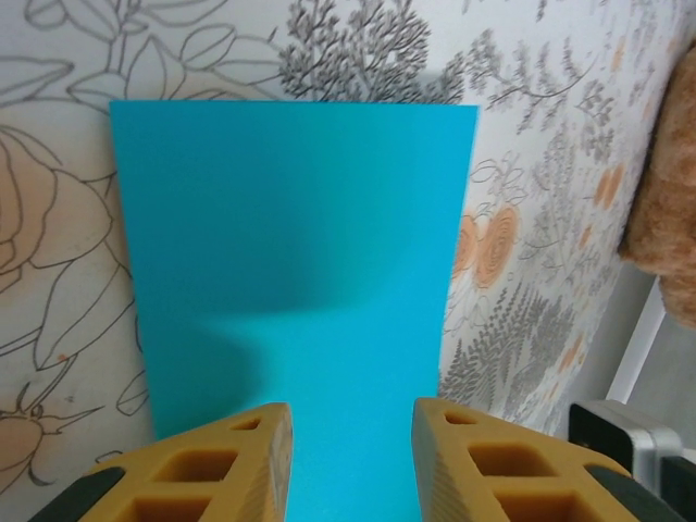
Pixel (670, 172) is at a depth of 38 centimetres.
The paper at (295, 240) is at a depth of 8 centimetres.
Pixel (326, 448) is at a depth of 11 centimetres.
